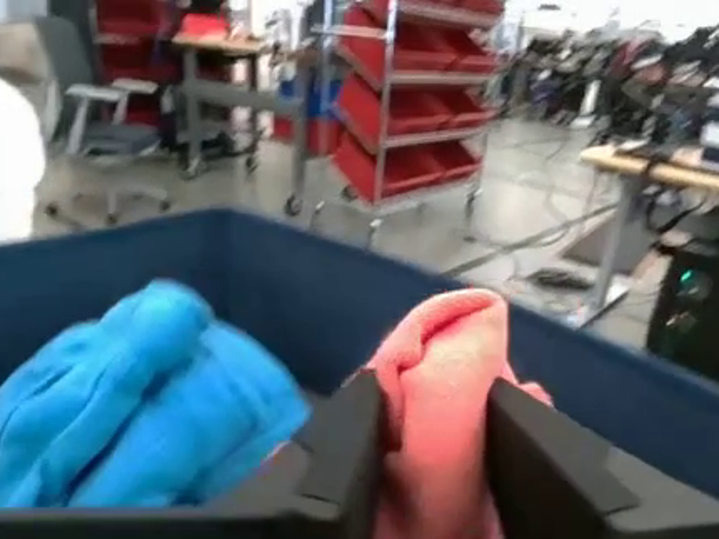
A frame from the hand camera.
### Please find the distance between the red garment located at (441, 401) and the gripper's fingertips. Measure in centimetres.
1.2

